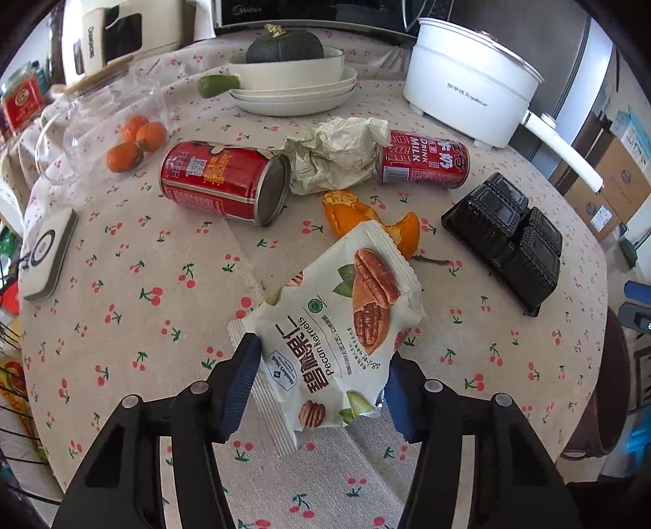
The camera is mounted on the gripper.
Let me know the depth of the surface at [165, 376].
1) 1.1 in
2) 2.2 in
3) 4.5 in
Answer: 3
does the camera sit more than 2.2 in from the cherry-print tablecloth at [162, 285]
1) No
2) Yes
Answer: 2
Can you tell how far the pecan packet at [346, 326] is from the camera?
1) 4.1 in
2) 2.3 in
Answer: 1
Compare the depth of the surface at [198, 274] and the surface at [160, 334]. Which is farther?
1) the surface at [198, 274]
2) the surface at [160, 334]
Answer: 1
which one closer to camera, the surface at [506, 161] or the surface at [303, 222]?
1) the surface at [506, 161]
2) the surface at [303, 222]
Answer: 2
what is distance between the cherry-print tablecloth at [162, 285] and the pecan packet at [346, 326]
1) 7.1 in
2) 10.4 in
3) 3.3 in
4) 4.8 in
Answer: 4
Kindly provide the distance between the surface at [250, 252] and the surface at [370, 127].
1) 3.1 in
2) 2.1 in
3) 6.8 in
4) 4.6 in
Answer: 4
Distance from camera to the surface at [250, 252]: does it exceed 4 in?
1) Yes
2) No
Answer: 1
